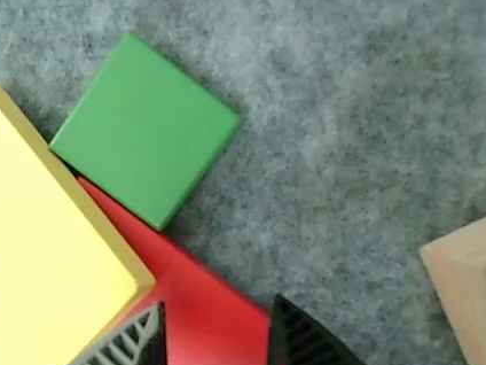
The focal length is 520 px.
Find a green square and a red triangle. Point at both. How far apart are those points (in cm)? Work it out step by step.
Green square: pixel (147, 129), depth ≈ 12.8 cm
Red triangle: pixel (200, 358), depth ≈ 13.3 cm
Gap across the image ≈ 5.9 cm
Depth gap = 13.3 - 12.8 = 0.5 cm
Distance = √(gap across the image² + depth gap²) = √(5.9² + 0.5²) = 5.9 cm
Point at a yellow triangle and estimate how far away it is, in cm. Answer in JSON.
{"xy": [44, 259], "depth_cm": 12.8}
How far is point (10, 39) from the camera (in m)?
0.14
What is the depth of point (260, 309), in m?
0.13
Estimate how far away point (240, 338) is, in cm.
13.0
